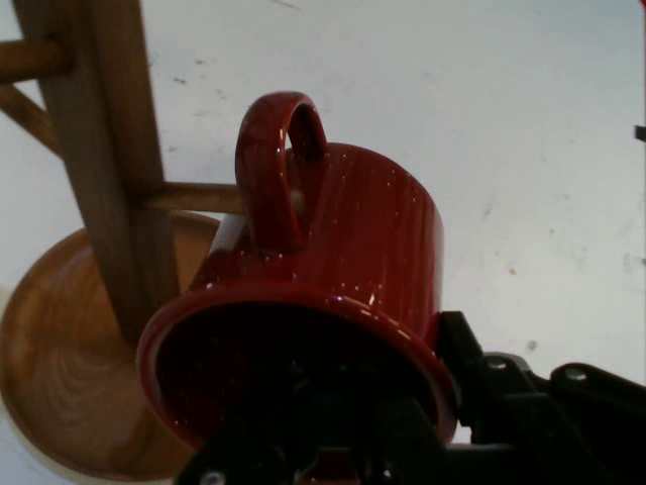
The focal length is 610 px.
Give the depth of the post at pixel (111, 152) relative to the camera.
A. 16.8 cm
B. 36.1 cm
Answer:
A
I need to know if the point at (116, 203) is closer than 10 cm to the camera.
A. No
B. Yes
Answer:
A
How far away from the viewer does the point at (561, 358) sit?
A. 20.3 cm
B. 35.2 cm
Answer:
B
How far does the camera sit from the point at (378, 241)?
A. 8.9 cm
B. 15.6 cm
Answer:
B
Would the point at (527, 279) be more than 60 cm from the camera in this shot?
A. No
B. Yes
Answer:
A
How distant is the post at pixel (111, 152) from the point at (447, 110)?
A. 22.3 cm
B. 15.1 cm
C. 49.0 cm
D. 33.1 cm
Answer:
D
